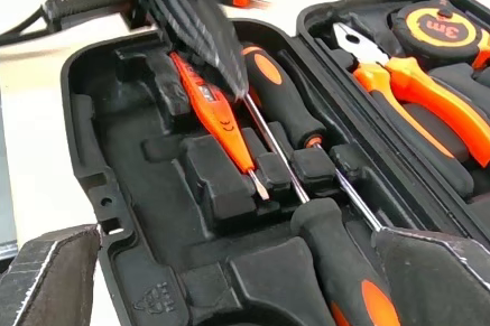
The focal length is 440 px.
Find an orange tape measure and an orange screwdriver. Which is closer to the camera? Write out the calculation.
Orange tape measure: at (446, 29), depth ~ 29.0 cm
Orange screwdriver: at (218, 118), depth ~ 23.5 cm
Compare the depths: 23.5 < 29.0
Closer: orange screwdriver
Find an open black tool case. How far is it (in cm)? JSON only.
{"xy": [136, 261], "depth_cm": 18.4}
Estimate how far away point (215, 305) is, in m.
0.180
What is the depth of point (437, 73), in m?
0.265
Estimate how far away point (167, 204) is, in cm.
22.6
